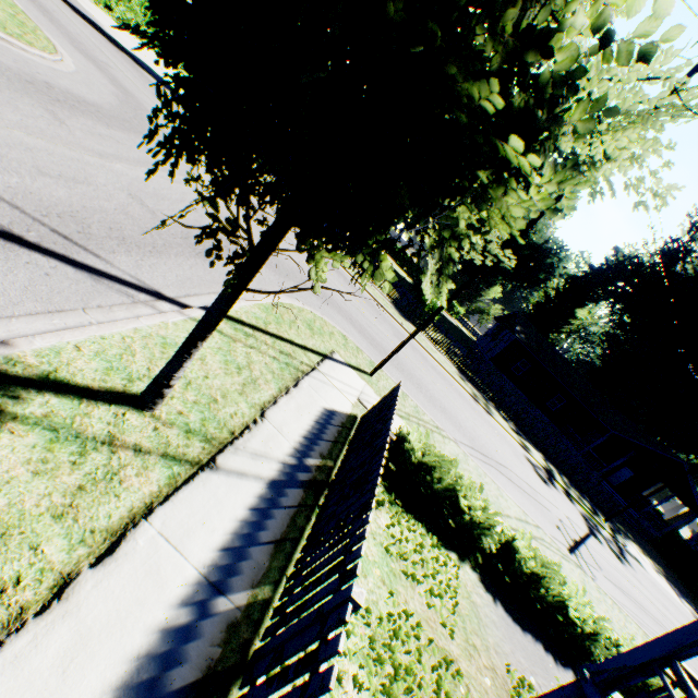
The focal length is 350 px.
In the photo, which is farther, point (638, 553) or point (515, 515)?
point (638, 553)

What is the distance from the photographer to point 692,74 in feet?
22.6

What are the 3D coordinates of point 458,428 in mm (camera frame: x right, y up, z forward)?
(4044, -2917, 12875)

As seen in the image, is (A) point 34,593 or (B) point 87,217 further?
(B) point 87,217

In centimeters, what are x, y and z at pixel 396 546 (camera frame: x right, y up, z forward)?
(73, -305, 538)

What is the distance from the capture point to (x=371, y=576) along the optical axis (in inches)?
180

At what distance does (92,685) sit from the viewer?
7.06 ft

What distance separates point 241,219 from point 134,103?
631 centimetres

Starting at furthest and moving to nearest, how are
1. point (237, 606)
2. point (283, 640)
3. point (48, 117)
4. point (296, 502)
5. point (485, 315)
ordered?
point (485, 315) → point (48, 117) → point (296, 502) → point (237, 606) → point (283, 640)

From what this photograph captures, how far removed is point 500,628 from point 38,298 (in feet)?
26.9

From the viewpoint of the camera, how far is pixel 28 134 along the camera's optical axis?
246 inches

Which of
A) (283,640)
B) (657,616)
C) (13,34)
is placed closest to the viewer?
(283,640)

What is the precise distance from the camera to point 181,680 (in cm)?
246

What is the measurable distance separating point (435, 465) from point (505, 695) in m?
3.20

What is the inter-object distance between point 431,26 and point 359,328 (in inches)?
443

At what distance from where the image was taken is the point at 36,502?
2582mm

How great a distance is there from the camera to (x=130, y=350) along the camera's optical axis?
4.24m

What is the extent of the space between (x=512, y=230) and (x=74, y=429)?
400 centimetres

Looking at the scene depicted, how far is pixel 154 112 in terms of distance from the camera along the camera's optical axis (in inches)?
74.7

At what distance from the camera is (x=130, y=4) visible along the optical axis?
2678 cm

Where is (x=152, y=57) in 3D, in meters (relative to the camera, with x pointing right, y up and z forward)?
(-14.22, 21.07, 25.20)

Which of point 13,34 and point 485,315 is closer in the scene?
point 13,34

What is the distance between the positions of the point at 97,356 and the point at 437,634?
18.1 feet
